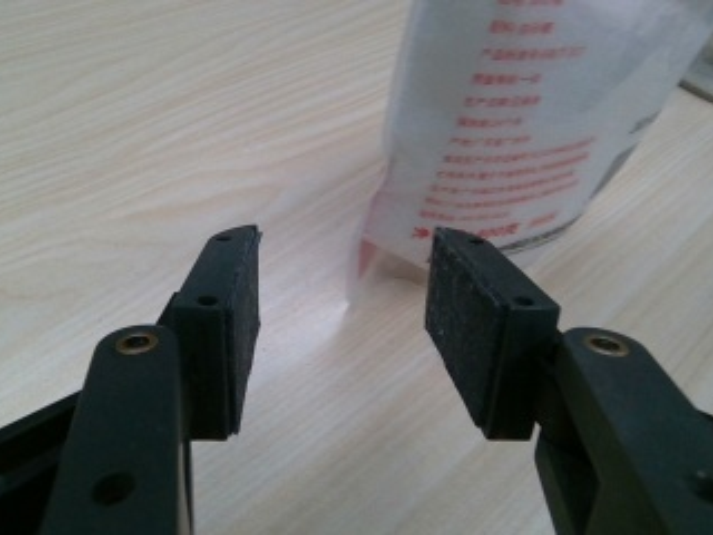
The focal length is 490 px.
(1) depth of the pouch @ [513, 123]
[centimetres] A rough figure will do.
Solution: 13 centimetres.
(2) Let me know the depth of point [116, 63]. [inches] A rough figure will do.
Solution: 10 inches.
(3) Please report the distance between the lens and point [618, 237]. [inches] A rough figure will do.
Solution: 9 inches.
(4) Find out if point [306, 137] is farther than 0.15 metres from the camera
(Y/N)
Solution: Y.
